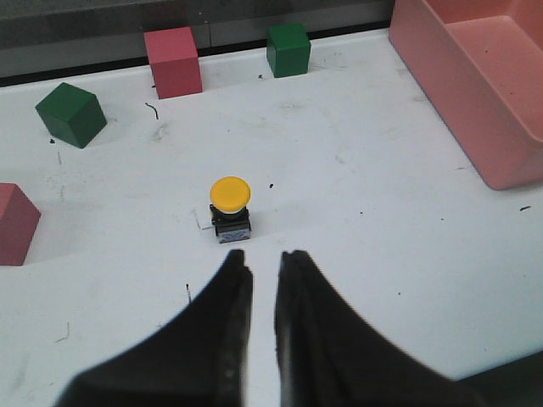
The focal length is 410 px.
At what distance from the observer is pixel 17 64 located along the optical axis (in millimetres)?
537

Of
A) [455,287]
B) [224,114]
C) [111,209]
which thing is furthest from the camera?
[224,114]

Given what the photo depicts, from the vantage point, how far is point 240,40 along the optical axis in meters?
0.598

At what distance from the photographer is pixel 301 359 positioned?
8.6 cm

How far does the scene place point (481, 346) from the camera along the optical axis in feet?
1.276

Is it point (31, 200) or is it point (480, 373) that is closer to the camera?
point (480, 373)

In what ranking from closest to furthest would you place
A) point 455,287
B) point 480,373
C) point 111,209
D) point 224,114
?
point 480,373 → point 455,287 → point 111,209 → point 224,114

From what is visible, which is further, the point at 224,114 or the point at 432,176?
the point at 224,114

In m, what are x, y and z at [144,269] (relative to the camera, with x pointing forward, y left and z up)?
(0.417, 0.127, -0.084)

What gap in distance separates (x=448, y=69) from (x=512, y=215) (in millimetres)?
187

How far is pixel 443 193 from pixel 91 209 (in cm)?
39.5

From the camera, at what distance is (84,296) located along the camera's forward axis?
1.309ft

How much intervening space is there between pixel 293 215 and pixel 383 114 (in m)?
0.198

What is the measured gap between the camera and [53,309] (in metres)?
0.390

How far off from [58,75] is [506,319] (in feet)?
1.993

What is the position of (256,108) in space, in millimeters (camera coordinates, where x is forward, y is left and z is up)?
(548, 20, 100)

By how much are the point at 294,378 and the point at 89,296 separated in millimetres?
362

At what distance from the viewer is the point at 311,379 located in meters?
0.076

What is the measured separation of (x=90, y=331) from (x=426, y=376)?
1.256ft

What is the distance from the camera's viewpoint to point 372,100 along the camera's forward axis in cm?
56.4

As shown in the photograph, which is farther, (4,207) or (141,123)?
(141,123)

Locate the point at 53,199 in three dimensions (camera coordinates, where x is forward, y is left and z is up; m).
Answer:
(0.459, 0.239, -0.016)

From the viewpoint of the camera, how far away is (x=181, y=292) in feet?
1.330
